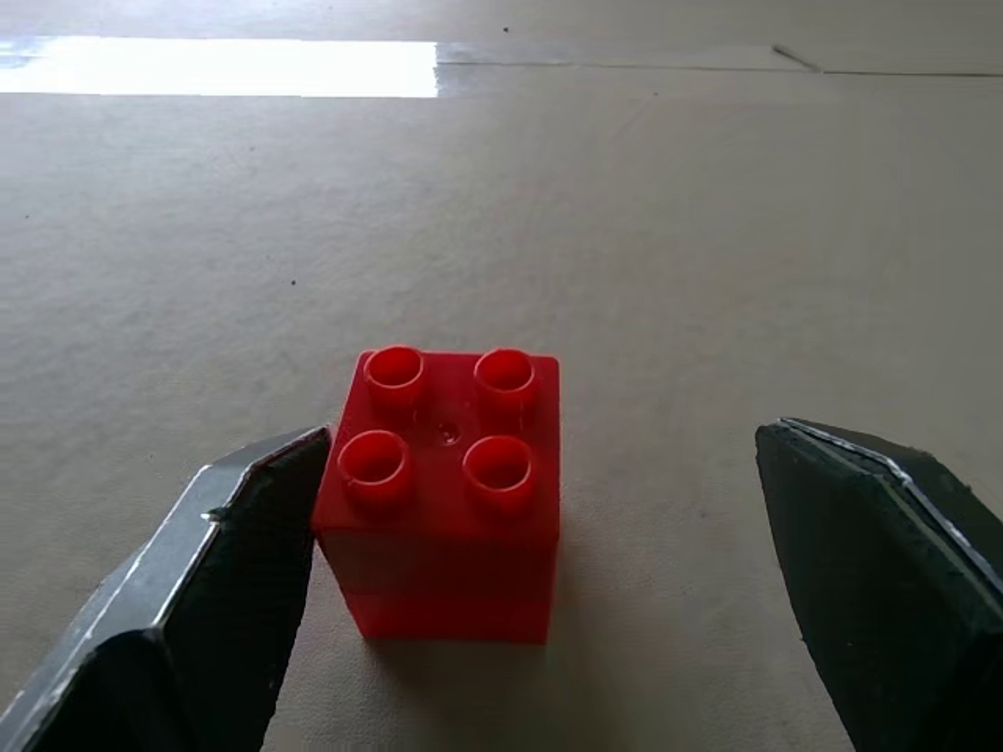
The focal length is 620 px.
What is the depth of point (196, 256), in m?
0.17
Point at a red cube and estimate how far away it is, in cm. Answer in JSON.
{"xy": [445, 495], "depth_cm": 8.4}
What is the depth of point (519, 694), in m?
0.10
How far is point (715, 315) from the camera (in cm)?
15.3
